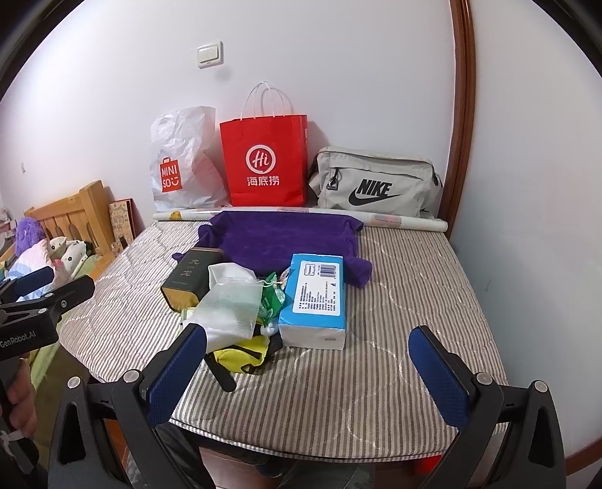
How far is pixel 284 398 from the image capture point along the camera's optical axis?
0.261m

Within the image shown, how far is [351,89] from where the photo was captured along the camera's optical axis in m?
0.596

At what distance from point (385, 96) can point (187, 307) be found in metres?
0.755

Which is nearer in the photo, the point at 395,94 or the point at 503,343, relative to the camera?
the point at 503,343

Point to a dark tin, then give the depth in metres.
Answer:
(188, 276), 0.370 metres

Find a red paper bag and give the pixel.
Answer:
(264,164)

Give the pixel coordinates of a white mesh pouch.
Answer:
(231, 304)

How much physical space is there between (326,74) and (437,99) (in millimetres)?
358

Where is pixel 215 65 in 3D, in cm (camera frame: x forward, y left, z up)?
(57.4, 28.0, 58.2)

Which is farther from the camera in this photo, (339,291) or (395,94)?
(395,94)

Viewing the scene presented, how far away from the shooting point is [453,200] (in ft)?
2.249

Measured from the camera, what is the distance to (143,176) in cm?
80.4

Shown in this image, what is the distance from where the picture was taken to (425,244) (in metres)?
0.551

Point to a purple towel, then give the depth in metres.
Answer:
(279, 238), 0.572 metres

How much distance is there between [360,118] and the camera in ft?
2.113

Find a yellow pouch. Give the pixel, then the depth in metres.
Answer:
[241, 356], 0.284 metres

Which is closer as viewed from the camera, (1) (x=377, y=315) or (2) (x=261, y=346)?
(2) (x=261, y=346)

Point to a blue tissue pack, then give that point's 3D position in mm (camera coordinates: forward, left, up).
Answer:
(316,296), at (334, -22, -74)

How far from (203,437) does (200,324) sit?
162 millimetres

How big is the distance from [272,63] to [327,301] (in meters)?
0.690

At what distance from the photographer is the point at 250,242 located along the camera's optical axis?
1.834ft

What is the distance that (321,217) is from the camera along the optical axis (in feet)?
1.960

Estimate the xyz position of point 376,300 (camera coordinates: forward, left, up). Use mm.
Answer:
(400, -134, -100)
